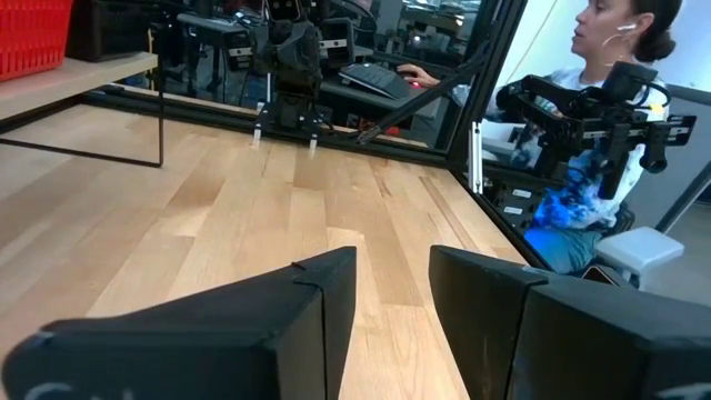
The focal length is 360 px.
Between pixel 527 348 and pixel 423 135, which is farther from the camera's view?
pixel 423 135

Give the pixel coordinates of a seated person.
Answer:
[552,247]

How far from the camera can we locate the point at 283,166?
2.033 feet

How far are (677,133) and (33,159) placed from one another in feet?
3.255

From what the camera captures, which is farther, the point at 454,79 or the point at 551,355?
the point at 454,79

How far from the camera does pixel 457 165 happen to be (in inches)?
31.86

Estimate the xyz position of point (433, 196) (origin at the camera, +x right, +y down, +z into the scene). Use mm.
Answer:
(138, -13, 665)

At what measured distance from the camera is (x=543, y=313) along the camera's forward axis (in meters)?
0.056

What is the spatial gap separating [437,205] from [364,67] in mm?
665

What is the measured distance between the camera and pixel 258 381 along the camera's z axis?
0.040 metres

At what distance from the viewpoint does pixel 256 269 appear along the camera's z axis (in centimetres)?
36.0

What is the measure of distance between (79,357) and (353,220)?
1.520 feet

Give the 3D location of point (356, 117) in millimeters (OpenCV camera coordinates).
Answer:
(-8, -241, 1006)

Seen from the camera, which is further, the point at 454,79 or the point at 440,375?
the point at 454,79

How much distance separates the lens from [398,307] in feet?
1.178

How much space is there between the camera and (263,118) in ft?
2.314

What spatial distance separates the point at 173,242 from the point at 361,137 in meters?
0.485

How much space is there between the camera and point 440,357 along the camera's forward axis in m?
0.314
